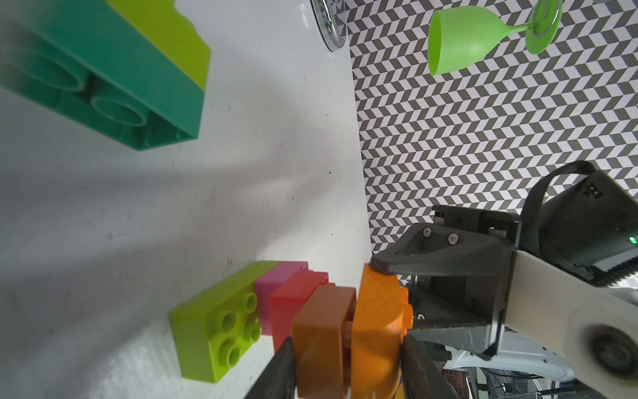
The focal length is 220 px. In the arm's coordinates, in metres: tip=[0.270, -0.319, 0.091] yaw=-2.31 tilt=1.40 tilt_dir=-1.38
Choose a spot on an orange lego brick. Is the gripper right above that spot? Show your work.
Orange lego brick: at (322, 323)
Where the gripper would land: (238, 339)
Offset right in the image ≈ -0.024 m, after correcting for the viewing angle (in raw pixels, the point is right of the landing spot)
Offset up in the image ≈ 0.006 m
Image right, in the arm's axes = (cos(yaw), sin(yaw)) = (cos(-2.31), sin(-2.31)) = (-0.674, -0.739)
Image up, in the arm's axes = (-sin(yaw), cos(yaw)) = (0.739, -0.674)
Move = offset right * image right + offset up * image up = -0.024 * (-0.674, -0.739) + 0.006 * (0.739, -0.674) = (0.021, 0.014) m
Goal = tip + move = (0.270, -0.319) + (0.021, 0.014) = (0.291, -0.305) m
Distance to move = sqrt(0.021^2 + 0.014^2) = 0.025 m
Lined up (within 0.02 m)? 0.025 >= 0.02, so no
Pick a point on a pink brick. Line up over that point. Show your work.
Pink brick: at (280, 273)
Where the gripper would land: (238, 339)
Offset right in the image ≈ 0.014 m
Offset up in the image ≈ 0.032 m
Image right, in the arm's axes = (cos(yaw), sin(yaw)) = (cos(-2.31), sin(-2.31)) = (-0.674, -0.739)
Image up, in the arm's axes = (-sin(yaw), cos(yaw)) = (0.739, -0.674)
Move = offset right * image right + offset up * image up = 0.014 * (-0.674, -0.739) + 0.032 * (0.739, -0.674) = (0.014, -0.032) m
Goal = tip + move = (0.270, -0.319) + (0.014, -0.032) = (0.284, -0.351) m
Distance to move = sqrt(0.014^2 + (-0.032)^2) = 0.035 m
Lined up before moving (within 0.02 m)? 0.035 >= 0.02, so no
